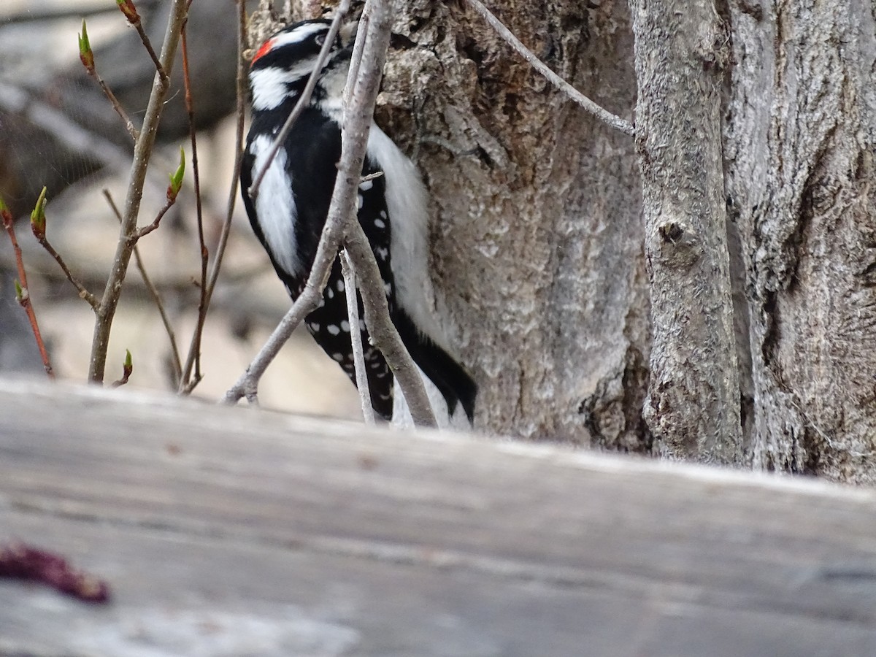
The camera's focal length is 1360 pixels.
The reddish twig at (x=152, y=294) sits 443 mm from the camera.
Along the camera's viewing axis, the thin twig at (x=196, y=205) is 457 mm out.
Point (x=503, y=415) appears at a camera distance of 475 mm.
